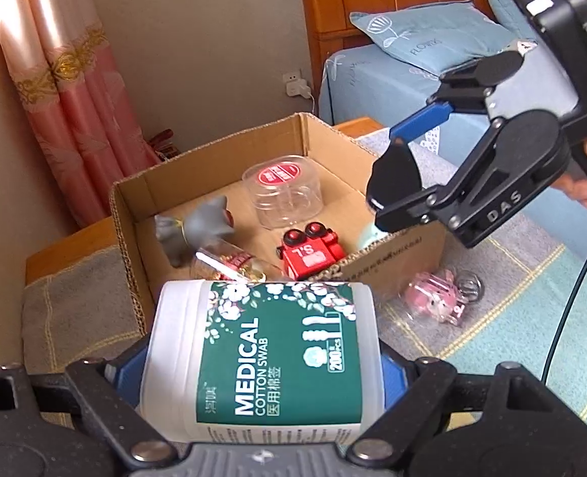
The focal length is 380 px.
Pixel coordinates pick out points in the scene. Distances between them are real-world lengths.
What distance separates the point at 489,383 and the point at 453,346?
222 mm

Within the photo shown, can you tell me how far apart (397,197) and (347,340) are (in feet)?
0.501

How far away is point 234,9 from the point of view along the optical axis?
45.64 inches

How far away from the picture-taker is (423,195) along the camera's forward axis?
0.688 ft

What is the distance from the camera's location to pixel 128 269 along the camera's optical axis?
0.280m

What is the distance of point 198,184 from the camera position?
1.437 feet

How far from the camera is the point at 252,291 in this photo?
13.3cm

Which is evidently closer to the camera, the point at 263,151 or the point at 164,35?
the point at 263,151

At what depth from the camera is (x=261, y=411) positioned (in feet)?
0.342

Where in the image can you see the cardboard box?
(125, 225)

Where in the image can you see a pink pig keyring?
[439,298]

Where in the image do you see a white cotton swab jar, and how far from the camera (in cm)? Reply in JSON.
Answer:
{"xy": [267, 356], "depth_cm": 11.6}

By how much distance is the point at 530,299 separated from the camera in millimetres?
303

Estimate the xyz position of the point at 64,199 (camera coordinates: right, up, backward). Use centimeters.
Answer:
(-48.1, 8.7, -68.8)

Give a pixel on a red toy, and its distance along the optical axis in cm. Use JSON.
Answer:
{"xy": [307, 250], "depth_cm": 31.5}

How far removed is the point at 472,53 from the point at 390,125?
449 mm

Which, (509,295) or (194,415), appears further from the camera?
(509,295)

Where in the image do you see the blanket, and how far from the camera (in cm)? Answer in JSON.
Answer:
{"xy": [520, 316], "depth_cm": 29.2}

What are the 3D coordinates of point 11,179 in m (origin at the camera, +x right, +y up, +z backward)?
(-0.419, 0.094, -0.446)

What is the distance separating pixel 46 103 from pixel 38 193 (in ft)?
0.524

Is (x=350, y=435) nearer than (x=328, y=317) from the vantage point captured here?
Yes

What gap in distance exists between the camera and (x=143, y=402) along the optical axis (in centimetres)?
10.4
